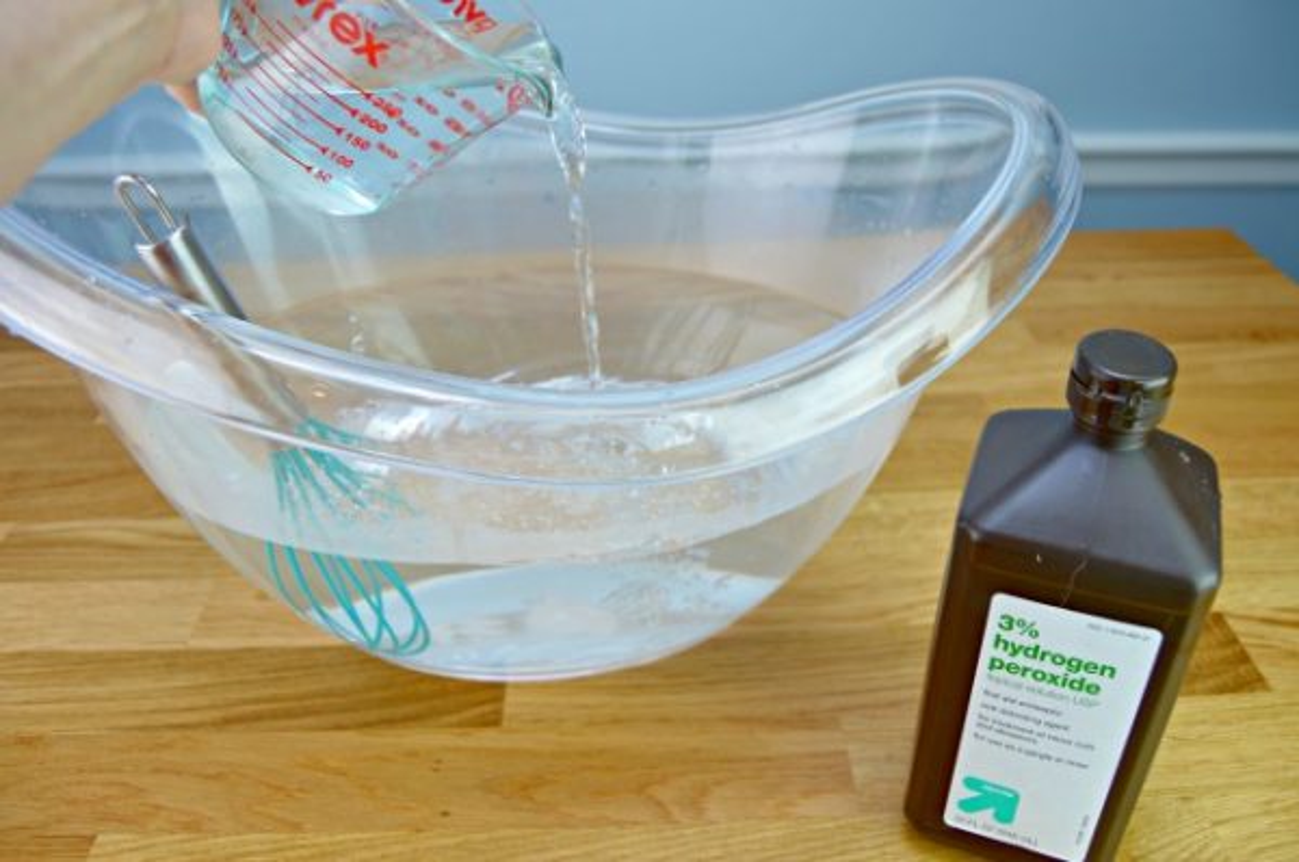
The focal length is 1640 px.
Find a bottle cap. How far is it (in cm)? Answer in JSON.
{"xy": [1122, 382], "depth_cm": 53.9}
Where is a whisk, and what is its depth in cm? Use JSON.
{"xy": [291, 464], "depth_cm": 61.2}
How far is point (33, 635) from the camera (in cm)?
72.9
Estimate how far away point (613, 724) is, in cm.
67.8
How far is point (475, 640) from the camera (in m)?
0.666
